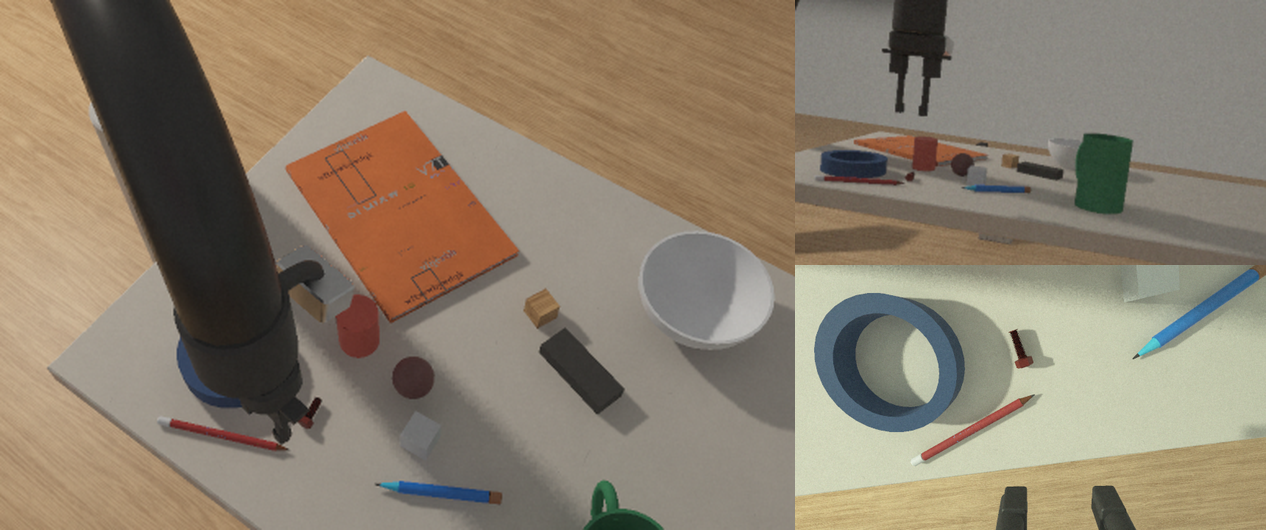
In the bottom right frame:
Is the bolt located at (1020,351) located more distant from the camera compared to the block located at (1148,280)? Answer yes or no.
Yes.

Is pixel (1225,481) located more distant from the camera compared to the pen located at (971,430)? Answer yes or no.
Yes.

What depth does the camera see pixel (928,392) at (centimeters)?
20.9 centimeters.

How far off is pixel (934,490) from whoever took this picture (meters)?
0.997 meters.

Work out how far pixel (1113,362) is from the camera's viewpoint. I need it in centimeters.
20.3 centimeters.

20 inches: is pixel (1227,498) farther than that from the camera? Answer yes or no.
Yes.

